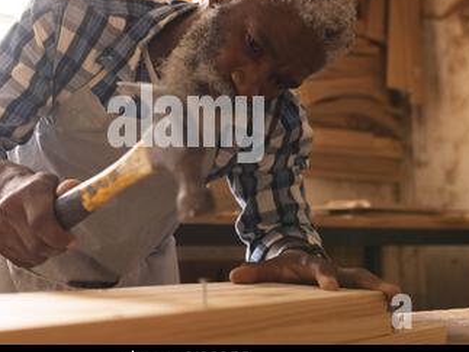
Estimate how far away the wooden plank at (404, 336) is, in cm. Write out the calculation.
Opposite edges: (350, 343), (446, 341)
Actual span ~ 17.5 cm
Span in the image = sqrt((446 - 350)**2 + (343 - 341)**2) = 96 px
Focal length ~ 570 px
Depth = focal length * actual span / span in the image = 570 * 17.5 / 96 = 103.9 cm
